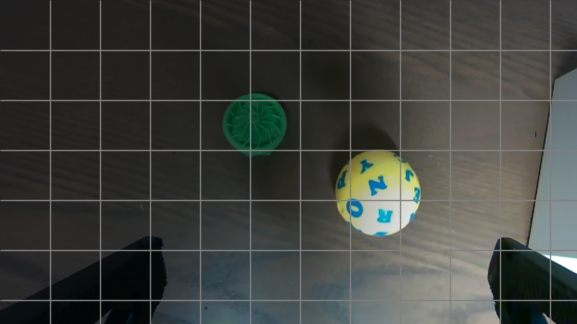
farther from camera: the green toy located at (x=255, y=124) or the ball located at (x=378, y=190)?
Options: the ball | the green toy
the green toy
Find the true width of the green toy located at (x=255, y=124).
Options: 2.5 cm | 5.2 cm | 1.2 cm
5.2 cm
